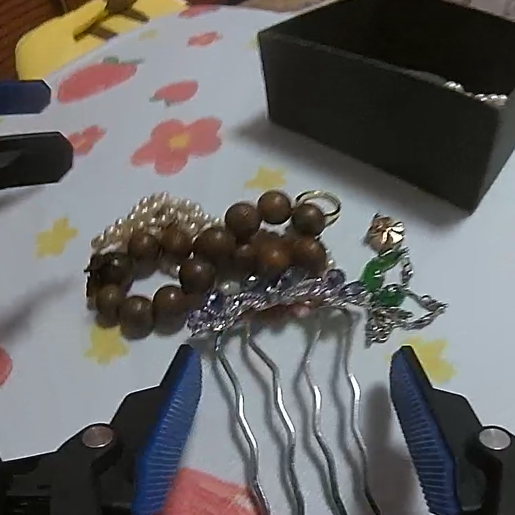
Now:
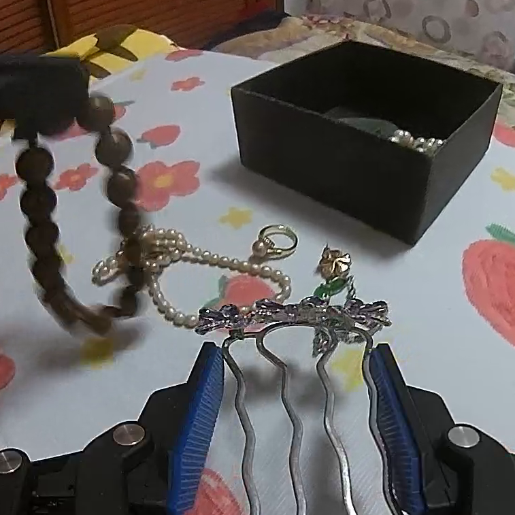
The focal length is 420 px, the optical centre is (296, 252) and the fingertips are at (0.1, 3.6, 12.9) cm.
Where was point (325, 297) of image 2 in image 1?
[376, 275]
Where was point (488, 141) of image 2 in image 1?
out of view
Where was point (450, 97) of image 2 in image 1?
[502, 50]
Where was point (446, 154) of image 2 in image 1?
[509, 110]
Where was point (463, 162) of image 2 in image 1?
out of view
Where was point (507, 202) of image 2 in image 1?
out of view
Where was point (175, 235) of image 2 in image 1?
[191, 207]
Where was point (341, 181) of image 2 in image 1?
[389, 137]
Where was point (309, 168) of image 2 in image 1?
[351, 122]
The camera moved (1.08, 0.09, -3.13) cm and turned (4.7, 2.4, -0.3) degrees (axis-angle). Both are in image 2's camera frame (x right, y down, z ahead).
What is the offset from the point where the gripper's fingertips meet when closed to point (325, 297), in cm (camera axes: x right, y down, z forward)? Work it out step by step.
Match in image 1: (376, 275)
Lens distortion: small
Corrected for the turn = (376, 275) rotated by (-4.7, -2.4, 0.3) degrees = (358, 310)
Parallax in x = 358 − 325 = 33 px
Pixels from centre = 358 − 296 = 62 px
Depth = (focal length × move right − pixels from centre × move ahead) / parallax = (420 × 1.08 − 62 × (-3.13)) / 33 = (453.6 − (-194.06)) / 33 = 647.66 / 33 = 19.6 cm
Right of the camera = (x − centre x) × depth / focal length = (325 − 296) × 19.6 / 420 = 1.4 cm
Down from the camera = (y − centre y) × depth / focal length = (297 − 252) × 19.6 / 420 = 2.1 cm
From the fingertips = (right, down, depth) − fingertips = (1.4, 2.1, 19.6) − (0.1, 3.6, 12.9) = (1.3, -1.5, 6.7) cm
Between the fingers? no
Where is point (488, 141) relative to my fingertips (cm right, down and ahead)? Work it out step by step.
Match in image 1: out of view, so can't triangulate
Depth by eye ≈ 26.6 cm
Right of the camera ≈ 13.5 cm
Down from the camera ≈ -7.8 cm
From the fingertips = (right, down, depth) − fingertips = (13.5, -7.8, 26.6) − (0.1, 3.6, 12.9) = (13.4, -11.4, 13.7) cm
Between the fingers? no
